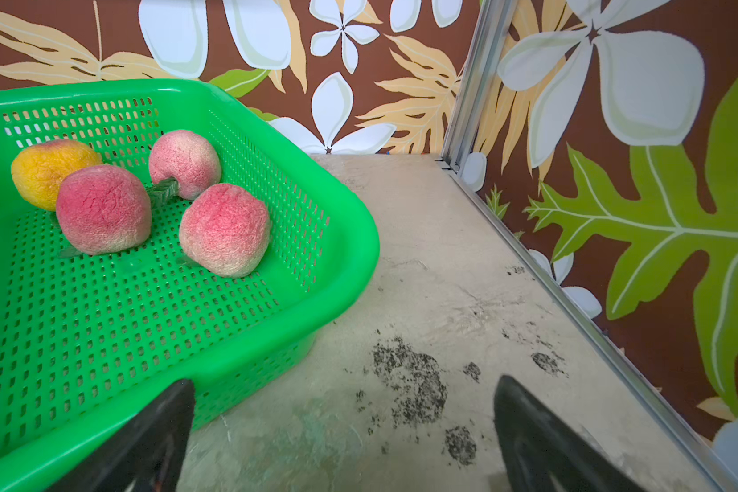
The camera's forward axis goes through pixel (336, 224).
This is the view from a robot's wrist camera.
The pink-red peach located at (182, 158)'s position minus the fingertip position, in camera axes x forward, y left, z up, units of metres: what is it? 0.208, 0.160, 0.112
